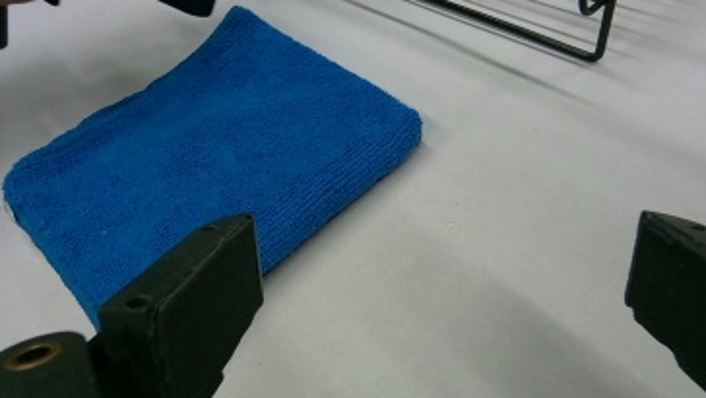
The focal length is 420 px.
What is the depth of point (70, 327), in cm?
17.0
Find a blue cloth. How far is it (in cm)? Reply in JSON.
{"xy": [258, 132], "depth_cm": 19.9}
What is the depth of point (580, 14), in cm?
23.1
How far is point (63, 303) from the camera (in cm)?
17.8
